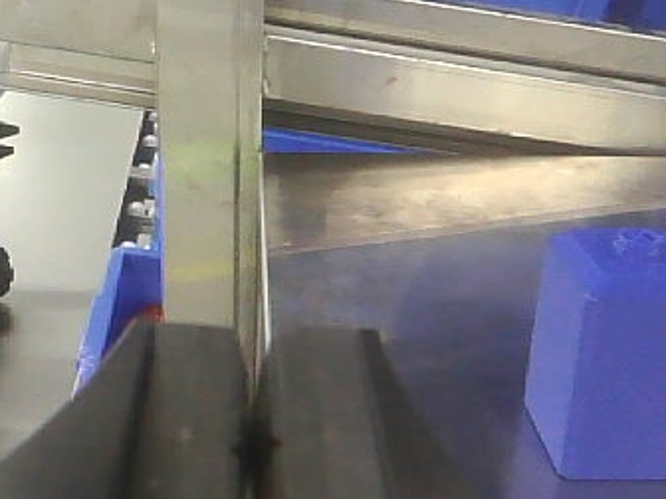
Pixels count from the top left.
How far from the point at x=512, y=30 is the point at x=421, y=383 in centimetres? Roughly is fine.
32
Checking: how far is the point at x=536, y=24 from my camera right now in centimetres? Roughly is fine.
63
Is it more than 66cm from the camera to the point at x=567, y=325? Reply YES or NO.
NO
If I'm looking through this camera, how far away is the point at x=421, y=383 in centimetres? Roughly is fine.
38
